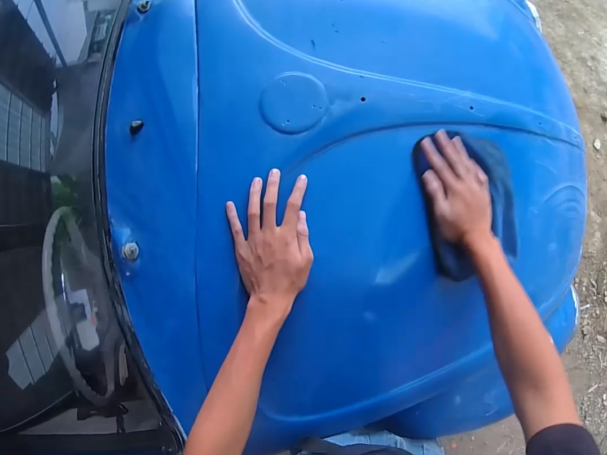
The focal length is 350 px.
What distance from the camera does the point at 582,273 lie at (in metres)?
1.344

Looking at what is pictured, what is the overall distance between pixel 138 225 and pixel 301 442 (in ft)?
1.389

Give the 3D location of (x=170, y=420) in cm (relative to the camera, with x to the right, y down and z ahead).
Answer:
(-22.4, 28.4, 45.2)

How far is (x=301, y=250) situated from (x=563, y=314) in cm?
82.3

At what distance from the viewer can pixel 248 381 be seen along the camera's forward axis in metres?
0.379

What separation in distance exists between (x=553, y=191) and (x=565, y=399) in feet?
1.597

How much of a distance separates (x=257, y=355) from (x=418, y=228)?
28.7 cm

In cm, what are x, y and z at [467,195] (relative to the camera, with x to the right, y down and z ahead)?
(23.3, -5.2, 46.1)

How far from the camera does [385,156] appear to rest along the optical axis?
476mm

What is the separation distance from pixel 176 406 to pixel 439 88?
63.7cm

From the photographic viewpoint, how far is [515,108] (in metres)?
0.515

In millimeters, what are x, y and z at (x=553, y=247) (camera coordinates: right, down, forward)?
(514, 25, 584)

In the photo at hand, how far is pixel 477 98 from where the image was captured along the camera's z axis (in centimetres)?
49.7

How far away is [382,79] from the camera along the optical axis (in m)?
0.471

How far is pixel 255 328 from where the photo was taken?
40.6 cm

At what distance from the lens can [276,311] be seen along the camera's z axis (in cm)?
42.0

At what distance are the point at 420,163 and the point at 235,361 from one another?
0.368 meters

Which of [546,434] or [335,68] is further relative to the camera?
[335,68]

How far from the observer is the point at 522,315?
33.4 cm

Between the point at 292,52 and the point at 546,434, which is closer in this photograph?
the point at 546,434
